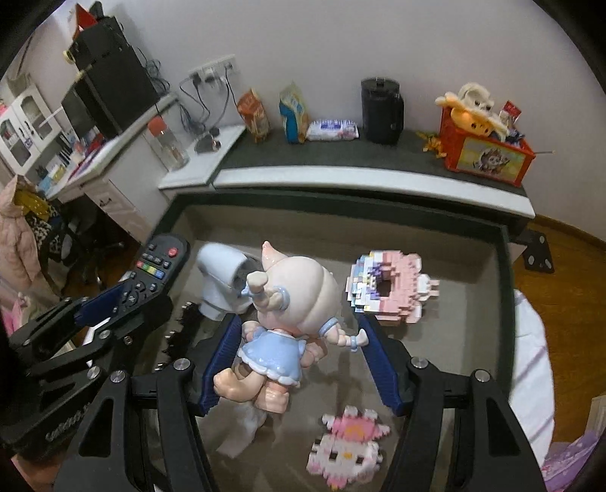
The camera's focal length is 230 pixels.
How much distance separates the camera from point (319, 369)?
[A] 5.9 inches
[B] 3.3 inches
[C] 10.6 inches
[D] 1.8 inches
A
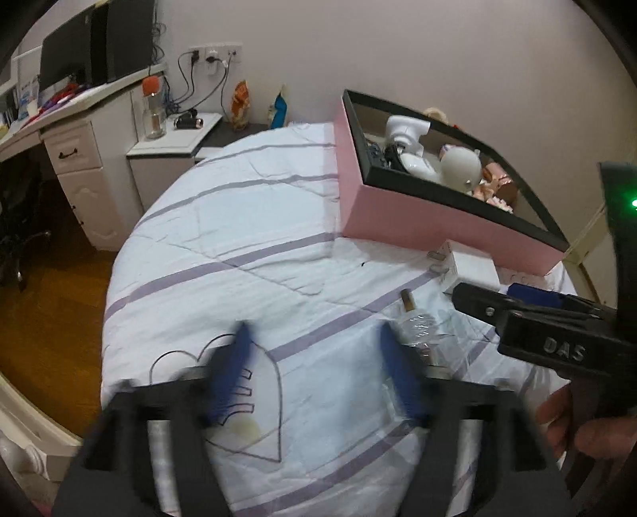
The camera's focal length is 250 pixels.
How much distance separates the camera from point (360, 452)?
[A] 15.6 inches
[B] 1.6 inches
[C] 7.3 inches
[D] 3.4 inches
D
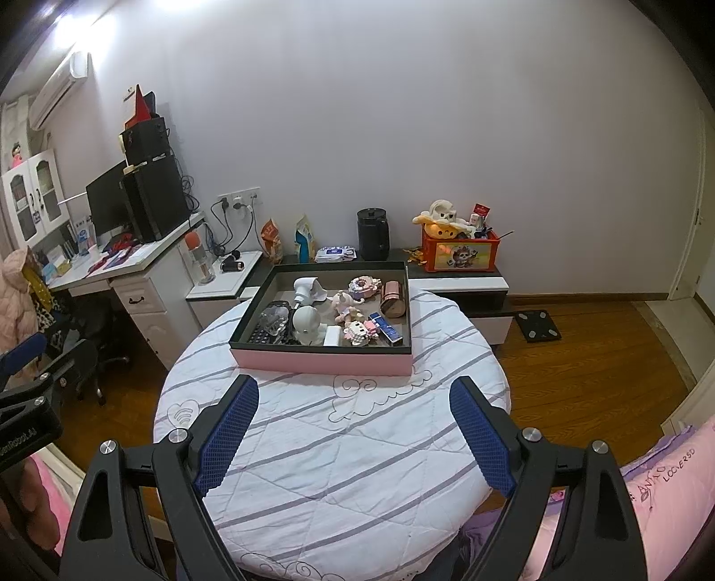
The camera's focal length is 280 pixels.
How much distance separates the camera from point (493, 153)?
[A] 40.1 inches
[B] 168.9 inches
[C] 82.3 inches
A
